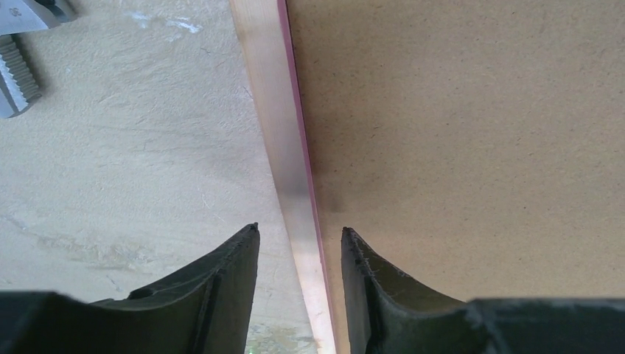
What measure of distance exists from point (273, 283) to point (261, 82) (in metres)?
0.16

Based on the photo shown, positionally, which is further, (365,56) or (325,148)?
(325,148)

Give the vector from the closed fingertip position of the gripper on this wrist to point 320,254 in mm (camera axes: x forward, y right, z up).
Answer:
(27, 10, -17)

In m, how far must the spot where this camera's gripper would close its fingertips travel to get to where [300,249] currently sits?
0.03

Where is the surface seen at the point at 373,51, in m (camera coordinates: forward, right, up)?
(0.111, 0.020, 0.045)

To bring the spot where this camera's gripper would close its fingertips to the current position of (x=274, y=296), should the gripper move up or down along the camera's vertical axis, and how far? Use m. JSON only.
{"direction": "down", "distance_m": 0.064}

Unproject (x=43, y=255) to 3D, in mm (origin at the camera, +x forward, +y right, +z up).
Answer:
(233, -204, -56)

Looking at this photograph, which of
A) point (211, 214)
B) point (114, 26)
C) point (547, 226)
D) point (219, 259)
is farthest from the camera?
point (211, 214)

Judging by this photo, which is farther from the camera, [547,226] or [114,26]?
[547,226]

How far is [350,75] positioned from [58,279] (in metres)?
0.29

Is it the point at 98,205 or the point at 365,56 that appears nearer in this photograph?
the point at 365,56

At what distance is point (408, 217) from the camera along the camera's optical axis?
0.525 ft

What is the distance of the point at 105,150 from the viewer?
0.16m

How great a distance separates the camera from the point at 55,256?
0.23 metres

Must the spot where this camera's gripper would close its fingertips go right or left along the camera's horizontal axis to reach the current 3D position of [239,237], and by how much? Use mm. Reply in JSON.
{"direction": "left", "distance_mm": 22}

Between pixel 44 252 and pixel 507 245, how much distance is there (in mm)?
309

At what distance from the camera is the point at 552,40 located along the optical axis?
102 mm

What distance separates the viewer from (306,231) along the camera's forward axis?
16.3 cm

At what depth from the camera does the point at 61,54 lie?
0.13m

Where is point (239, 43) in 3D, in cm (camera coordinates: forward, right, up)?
(11.8, -2.9, 5.1)

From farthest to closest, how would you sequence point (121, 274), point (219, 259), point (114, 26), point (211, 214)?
1. point (121, 274)
2. point (211, 214)
3. point (114, 26)
4. point (219, 259)

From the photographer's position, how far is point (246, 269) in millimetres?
110

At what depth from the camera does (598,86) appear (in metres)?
0.11

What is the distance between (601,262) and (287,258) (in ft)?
0.58

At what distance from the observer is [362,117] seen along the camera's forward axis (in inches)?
5.01

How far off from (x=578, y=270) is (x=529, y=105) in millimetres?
117

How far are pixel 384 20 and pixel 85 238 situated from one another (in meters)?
0.23
